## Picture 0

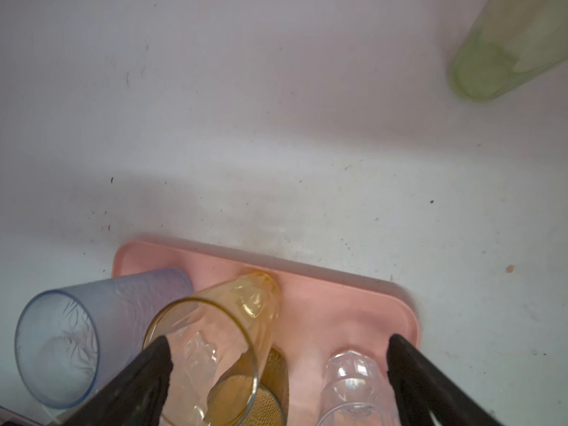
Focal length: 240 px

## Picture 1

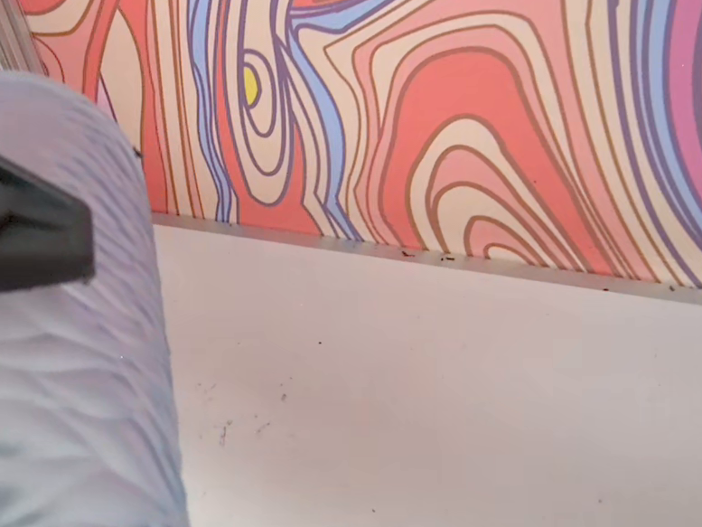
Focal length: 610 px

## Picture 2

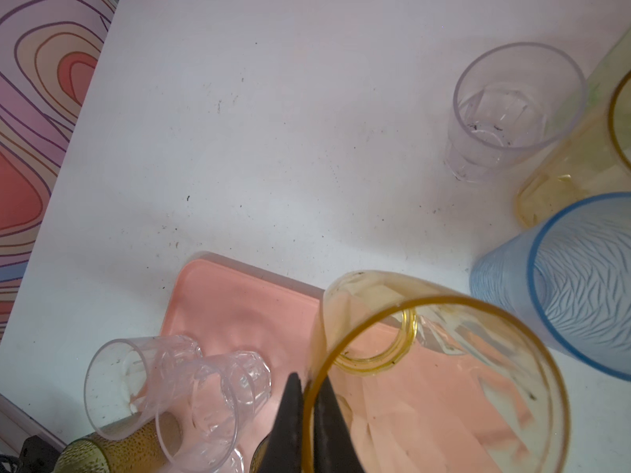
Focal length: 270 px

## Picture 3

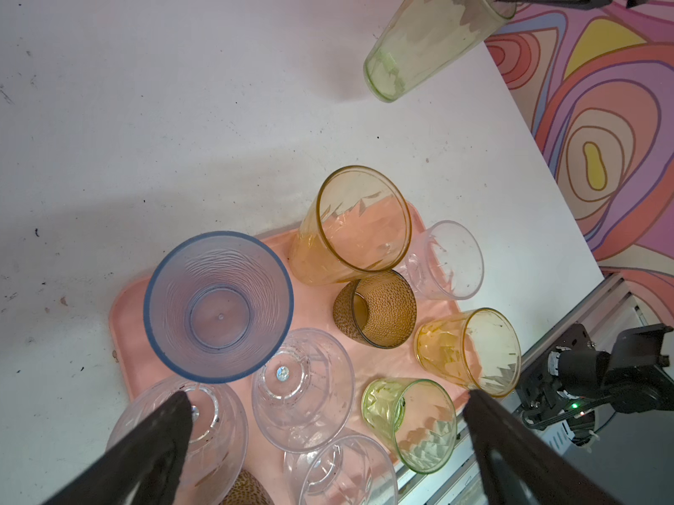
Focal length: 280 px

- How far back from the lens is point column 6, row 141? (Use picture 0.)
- 37.6cm
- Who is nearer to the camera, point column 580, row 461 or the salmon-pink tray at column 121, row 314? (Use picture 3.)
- the salmon-pink tray at column 121, row 314
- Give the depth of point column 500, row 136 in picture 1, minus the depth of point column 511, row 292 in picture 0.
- 27.4cm
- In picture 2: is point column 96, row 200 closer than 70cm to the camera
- yes
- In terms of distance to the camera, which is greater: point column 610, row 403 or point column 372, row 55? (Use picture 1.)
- point column 372, row 55
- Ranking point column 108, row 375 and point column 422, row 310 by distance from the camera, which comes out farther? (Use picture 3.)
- point column 422, row 310
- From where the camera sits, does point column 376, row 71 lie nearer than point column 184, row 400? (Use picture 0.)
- no
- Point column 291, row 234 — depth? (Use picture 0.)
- 28.6cm
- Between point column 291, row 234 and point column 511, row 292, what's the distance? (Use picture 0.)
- 22.6cm
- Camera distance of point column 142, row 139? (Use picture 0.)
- 32.7cm
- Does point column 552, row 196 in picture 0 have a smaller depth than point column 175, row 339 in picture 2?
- yes
